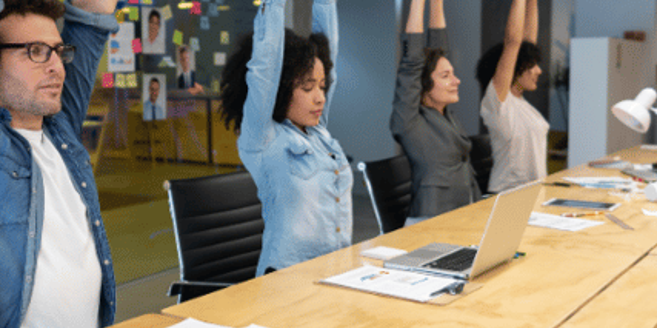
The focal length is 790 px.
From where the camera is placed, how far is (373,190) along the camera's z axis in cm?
327

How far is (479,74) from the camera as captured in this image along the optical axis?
15.6ft

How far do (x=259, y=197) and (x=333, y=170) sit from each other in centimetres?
28

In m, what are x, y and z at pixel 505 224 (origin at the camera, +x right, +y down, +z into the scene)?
(0.46, 0.16, 2.15)

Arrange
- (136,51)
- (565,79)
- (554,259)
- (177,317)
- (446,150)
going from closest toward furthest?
1. (177,317)
2. (554,259)
3. (446,150)
4. (136,51)
5. (565,79)

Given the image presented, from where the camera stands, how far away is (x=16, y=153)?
1739 millimetres

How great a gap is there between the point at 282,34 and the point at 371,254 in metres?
0.74

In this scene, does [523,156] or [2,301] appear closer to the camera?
[2,301]

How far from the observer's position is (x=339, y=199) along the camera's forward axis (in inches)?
106

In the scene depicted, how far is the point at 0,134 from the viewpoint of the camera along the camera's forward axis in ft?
5.66

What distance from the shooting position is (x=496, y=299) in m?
1.94

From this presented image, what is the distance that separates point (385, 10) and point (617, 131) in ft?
8.11

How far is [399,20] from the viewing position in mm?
8002

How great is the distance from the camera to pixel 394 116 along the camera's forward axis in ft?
11.8

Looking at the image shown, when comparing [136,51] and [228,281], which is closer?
[228,281]

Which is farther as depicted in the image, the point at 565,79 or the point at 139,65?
the point at 565,79

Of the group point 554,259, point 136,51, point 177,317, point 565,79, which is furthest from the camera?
point 565,79

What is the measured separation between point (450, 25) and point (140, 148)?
525 cm

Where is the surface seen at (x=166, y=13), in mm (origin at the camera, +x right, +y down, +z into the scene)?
(-944, -882, 4536)

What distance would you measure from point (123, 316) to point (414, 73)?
1.92 metres

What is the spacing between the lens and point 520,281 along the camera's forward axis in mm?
2113

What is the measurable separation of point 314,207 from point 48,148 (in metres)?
0.97

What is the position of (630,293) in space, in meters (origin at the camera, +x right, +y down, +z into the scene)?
(0.73, 0.31, 2.03)
